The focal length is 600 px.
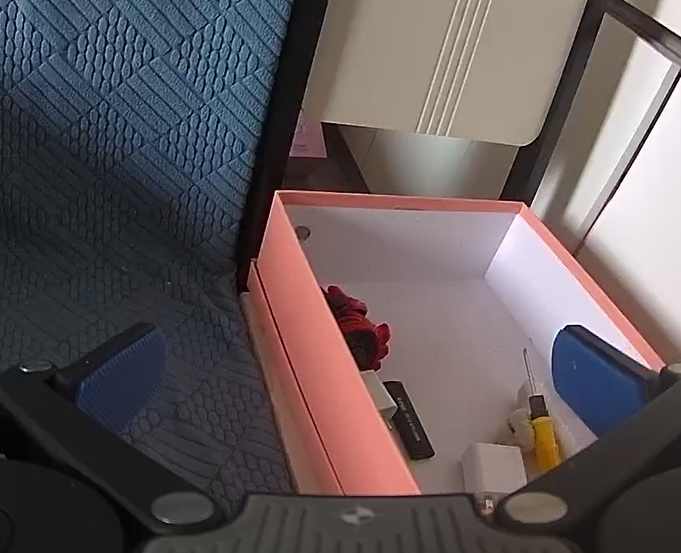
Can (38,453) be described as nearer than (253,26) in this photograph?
Yes

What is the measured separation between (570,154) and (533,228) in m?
0.180

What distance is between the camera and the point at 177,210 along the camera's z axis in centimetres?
57.1

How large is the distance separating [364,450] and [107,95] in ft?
1.187

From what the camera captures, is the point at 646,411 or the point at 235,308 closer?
the point at 646,411

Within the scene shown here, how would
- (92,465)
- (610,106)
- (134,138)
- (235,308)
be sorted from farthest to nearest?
(610,106), (235,308), (134,138), (92,465)

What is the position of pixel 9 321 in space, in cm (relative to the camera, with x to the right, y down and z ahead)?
(-29.5, 4.9, 48.0)

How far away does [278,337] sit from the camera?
0.543 meters

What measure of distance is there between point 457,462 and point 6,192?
1.598 feet

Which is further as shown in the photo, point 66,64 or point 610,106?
point 610,106

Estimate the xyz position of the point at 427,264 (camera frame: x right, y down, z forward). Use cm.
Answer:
(10.0, -1.3, 69.0)

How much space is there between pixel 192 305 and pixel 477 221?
329mm

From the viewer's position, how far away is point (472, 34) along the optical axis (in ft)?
1.792

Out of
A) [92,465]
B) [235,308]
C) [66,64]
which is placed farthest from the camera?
[235,308]

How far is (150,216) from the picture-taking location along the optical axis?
0.572 m

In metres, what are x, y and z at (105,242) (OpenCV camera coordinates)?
(-0.237, -0.029, 0.574)

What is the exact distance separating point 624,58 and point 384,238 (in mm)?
394

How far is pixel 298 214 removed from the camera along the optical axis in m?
0.584

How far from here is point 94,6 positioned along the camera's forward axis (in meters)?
0.432

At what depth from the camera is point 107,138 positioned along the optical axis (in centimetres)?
51.0

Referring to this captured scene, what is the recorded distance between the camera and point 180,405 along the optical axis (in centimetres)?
48.5

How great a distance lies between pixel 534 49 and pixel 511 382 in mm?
352

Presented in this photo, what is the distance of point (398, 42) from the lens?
529 millimetres
